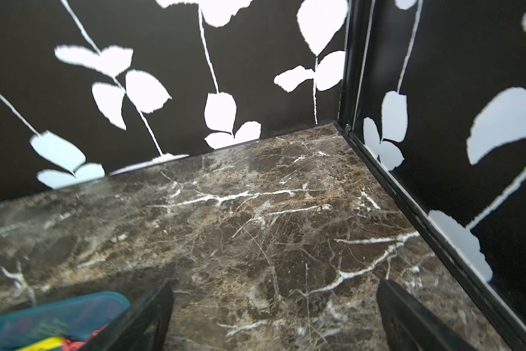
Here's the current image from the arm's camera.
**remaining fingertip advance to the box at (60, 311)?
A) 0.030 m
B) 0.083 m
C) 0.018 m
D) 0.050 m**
B

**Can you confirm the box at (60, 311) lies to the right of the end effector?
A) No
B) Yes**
A

